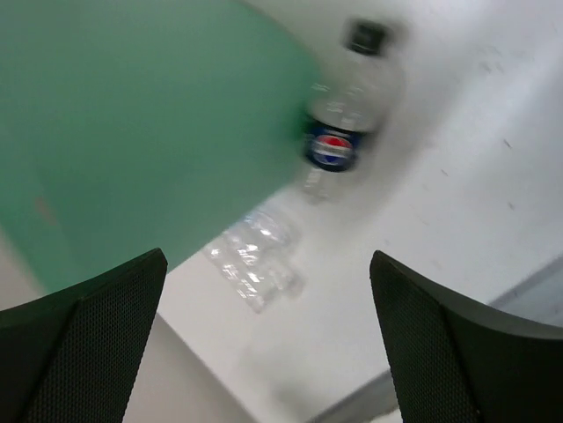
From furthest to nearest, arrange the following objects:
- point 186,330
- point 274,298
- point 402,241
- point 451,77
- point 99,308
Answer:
point 186,330 > point 274,298 > point 402,241 > point 451,77 > point 99,308

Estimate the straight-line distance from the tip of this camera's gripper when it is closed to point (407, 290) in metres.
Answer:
0.064

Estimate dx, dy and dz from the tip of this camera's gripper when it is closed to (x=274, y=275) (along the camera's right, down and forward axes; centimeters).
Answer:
(-0.6, 7.2, 37.4)

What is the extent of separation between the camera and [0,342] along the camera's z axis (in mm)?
64

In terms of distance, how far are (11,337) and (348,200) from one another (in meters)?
0.324

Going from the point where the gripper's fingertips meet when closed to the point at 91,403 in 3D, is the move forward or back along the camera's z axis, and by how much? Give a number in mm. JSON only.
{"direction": "back", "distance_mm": 56}

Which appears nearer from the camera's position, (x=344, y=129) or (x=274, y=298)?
(x=344, y=129)

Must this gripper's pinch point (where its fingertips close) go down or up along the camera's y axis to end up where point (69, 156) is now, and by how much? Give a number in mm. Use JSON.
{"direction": "up", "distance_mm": 46}

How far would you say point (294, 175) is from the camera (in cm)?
37.6

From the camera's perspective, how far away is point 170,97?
208 millimetres

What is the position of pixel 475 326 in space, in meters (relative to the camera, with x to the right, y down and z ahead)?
(0.040, 0.023, 0.071)

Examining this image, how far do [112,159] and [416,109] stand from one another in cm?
22.5

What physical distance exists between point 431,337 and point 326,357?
19.37 inches

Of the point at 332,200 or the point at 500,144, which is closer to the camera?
the point at 500,144

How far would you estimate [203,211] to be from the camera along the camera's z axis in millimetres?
261

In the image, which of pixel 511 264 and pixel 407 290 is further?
pixel 511 264

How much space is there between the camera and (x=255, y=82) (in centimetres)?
25.9

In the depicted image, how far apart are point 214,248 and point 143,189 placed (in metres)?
0.404

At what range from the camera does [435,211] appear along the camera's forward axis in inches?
12.07

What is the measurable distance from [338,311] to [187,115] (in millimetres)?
343

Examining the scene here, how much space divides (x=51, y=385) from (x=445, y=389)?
9.1cm

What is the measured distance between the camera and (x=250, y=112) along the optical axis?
0.254 metres

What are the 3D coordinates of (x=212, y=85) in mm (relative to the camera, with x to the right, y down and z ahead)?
(-47, -89, 231)

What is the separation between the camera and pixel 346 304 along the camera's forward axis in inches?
17.65

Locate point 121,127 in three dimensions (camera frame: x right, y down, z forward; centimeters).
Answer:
(-8.7, -4.9, 18.7)

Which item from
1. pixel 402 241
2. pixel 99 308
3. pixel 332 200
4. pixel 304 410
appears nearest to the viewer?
pixel 99 308

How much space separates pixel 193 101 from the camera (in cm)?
22.0
